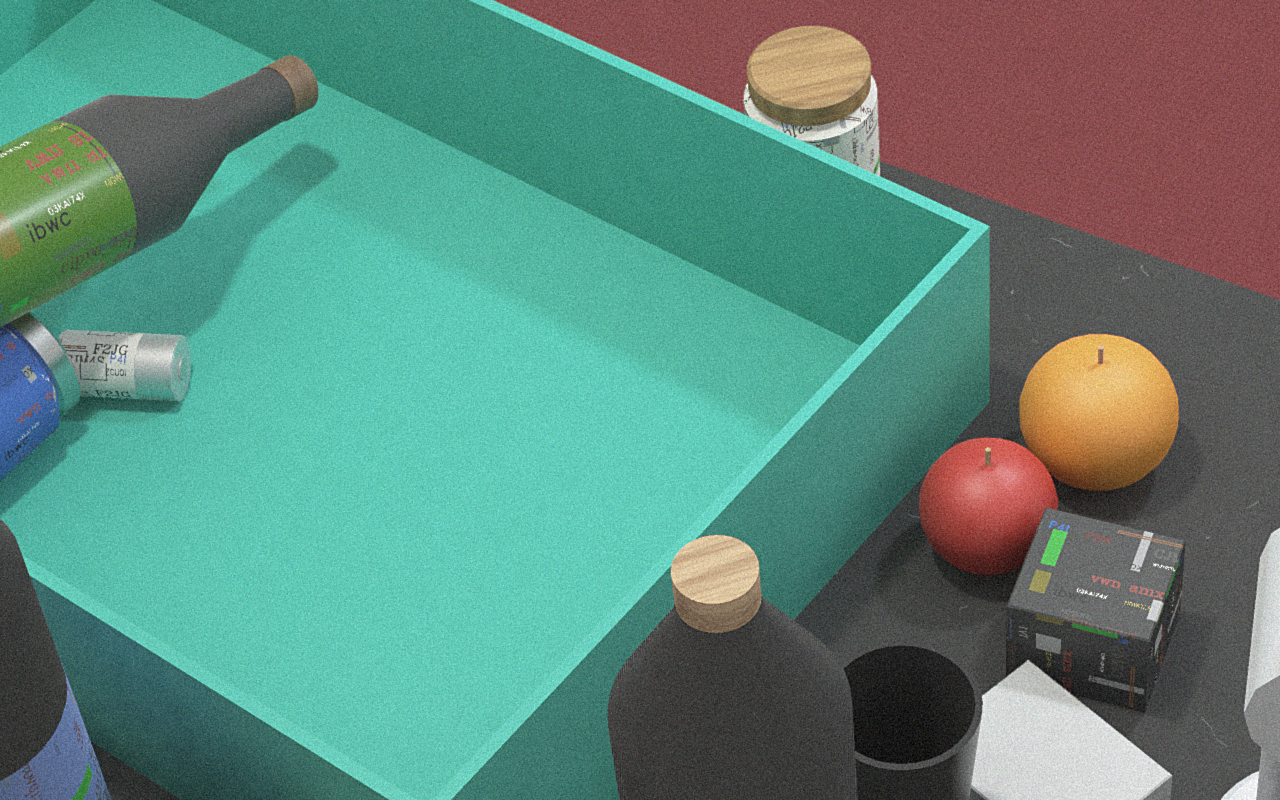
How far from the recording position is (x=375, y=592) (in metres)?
1.455

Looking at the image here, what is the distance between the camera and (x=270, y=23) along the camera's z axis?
5.566 ft

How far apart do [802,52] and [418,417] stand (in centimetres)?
26.0

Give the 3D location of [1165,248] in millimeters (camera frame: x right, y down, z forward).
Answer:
(491, -142, 2888)

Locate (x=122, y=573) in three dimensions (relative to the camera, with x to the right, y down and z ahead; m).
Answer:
(-0.247, 0.083, 1.476)

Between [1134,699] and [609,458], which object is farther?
[609,458]

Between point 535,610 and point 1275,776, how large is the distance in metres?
0.374

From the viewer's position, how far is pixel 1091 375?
4.666 ft

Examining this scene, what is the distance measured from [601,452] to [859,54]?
0.229 m

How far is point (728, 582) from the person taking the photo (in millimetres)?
1045

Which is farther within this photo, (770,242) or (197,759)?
(770,242)

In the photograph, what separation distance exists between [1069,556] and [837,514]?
0.111 meters

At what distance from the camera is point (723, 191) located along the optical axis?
1.525 meters

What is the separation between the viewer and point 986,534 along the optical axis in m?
1.396

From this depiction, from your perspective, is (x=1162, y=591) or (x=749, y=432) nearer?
(x=1162, y=591)

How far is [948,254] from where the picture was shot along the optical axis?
1.409 meters

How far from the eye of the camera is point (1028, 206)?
9.648 ft
